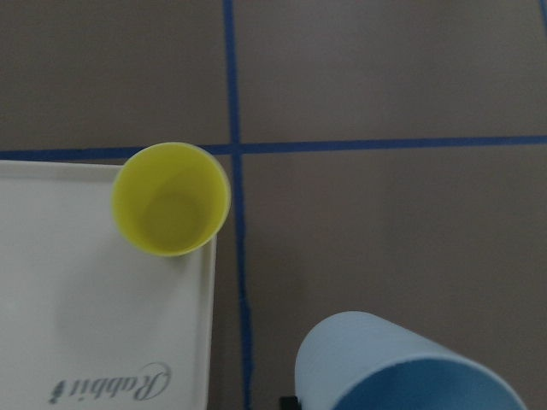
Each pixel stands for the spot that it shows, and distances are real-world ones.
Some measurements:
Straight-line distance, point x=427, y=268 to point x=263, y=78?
0.248 m
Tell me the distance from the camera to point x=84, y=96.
0.351 m
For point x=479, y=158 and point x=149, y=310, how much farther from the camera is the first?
0.105 m
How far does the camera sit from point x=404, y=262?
0.388 m
